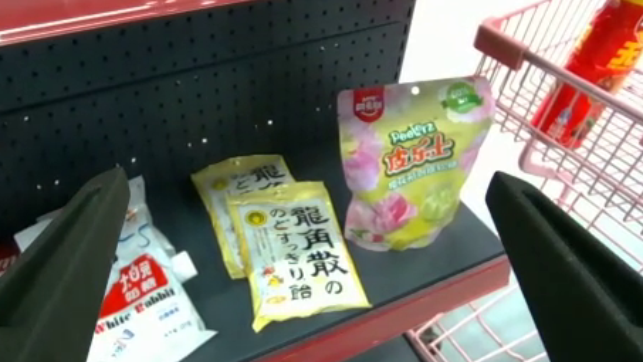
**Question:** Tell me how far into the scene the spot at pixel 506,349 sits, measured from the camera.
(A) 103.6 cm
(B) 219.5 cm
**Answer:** A

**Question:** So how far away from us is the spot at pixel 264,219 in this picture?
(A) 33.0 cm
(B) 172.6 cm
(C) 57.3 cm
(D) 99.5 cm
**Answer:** C

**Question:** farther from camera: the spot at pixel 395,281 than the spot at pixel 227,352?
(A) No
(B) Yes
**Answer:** B

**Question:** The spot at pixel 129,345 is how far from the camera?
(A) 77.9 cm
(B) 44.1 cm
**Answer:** B

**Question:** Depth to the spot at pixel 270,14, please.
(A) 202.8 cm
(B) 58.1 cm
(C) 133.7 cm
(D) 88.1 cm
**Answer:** B

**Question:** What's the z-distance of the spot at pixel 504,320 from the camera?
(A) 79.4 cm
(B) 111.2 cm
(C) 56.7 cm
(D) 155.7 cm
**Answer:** B

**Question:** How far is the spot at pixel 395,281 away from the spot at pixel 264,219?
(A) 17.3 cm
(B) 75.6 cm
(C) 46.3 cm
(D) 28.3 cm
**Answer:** A

